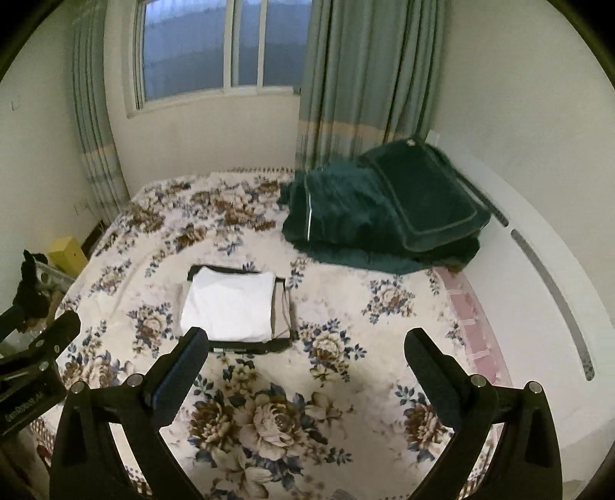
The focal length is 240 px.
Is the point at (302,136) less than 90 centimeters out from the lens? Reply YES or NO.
NO
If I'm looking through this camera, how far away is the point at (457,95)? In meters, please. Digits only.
0.863
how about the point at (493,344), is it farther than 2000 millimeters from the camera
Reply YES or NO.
NO
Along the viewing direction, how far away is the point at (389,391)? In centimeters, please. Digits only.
58.6
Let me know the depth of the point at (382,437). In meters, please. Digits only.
0.487
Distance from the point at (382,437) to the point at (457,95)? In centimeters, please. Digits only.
162.9
